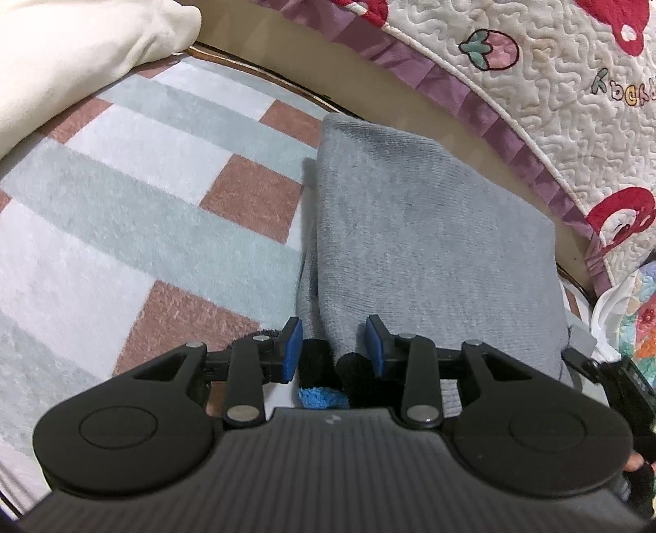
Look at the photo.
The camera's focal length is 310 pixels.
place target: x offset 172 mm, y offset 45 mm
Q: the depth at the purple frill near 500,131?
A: About 14.4 inches.
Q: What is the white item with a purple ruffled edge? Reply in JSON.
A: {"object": "quilt"}
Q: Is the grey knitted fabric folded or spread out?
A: The grey knitted fabric is folded.
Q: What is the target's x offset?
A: 172 mm
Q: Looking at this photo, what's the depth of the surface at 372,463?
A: About 1.9 inches.
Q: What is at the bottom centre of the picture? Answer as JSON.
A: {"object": "robot gripper"}
